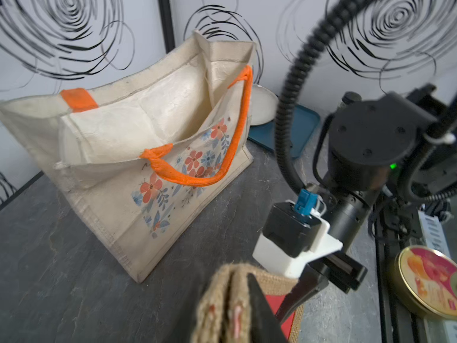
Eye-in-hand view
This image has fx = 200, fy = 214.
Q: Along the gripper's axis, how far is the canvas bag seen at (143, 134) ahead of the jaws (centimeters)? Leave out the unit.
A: 26.1
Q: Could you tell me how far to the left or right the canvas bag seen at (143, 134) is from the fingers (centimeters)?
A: left by 13.9
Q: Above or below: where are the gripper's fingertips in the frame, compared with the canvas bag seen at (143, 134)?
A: below
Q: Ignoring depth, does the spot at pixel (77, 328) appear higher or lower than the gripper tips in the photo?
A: lower
